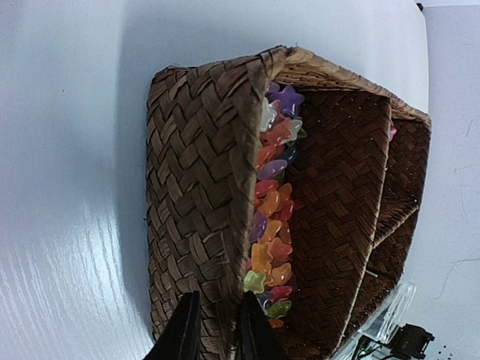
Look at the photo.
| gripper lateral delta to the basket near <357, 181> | 9 cm to the right. |
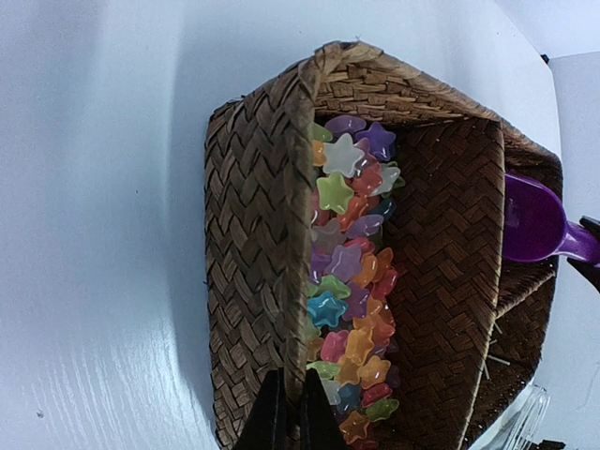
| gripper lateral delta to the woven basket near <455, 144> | 8 cm to the right. |
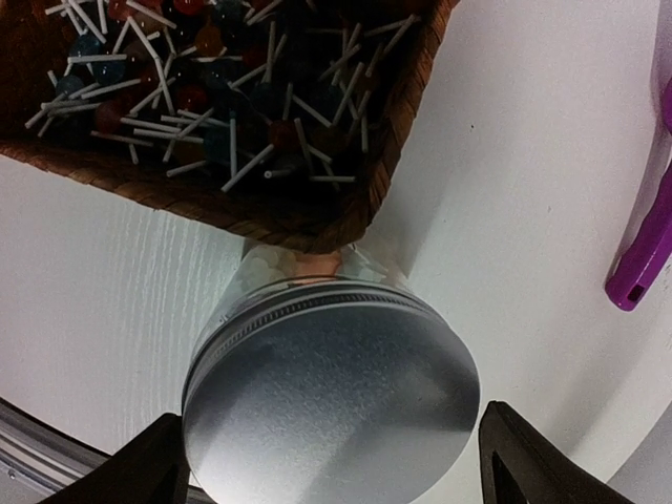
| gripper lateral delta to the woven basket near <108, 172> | 7 cm to the left. |
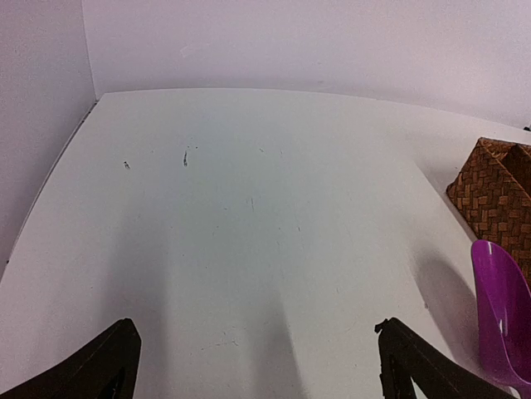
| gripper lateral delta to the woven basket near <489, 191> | 24 cm to the right. |
